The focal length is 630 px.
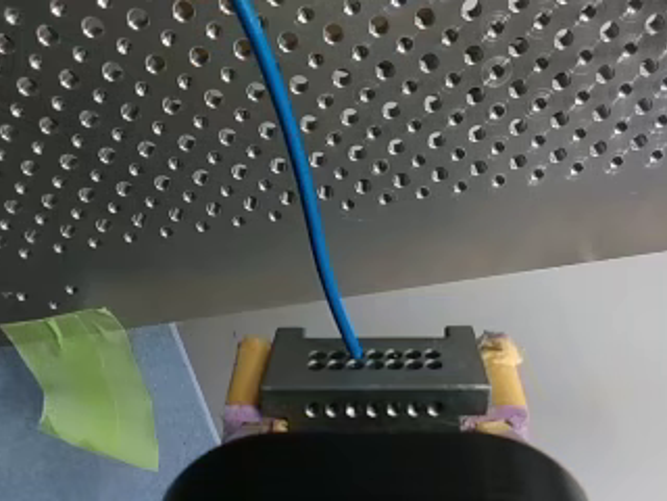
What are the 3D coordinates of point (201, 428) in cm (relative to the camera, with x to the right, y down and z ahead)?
(-9.9, 13.4, 47.4)

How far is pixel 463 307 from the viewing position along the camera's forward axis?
0.391 meters

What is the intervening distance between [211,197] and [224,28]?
0.088 metres

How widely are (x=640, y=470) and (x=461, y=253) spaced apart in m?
0.321

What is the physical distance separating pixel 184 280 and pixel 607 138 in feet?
0.787

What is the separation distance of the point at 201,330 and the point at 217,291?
78 mm

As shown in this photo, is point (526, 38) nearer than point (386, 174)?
Yes

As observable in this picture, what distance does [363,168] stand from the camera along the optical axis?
319 millimetres

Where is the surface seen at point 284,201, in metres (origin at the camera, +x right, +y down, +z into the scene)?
(-0.026, -0.026, 0.336)

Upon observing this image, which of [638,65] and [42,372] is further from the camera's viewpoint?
[42,372]

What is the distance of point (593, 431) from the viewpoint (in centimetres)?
48.2

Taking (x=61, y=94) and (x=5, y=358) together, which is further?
(x=5, y=358)

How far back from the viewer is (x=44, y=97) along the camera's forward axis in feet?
0.971

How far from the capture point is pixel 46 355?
40.2cm

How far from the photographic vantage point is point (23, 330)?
0.389 metres

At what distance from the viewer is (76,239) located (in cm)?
34.7

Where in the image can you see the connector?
(374, 376)

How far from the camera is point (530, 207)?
332mm
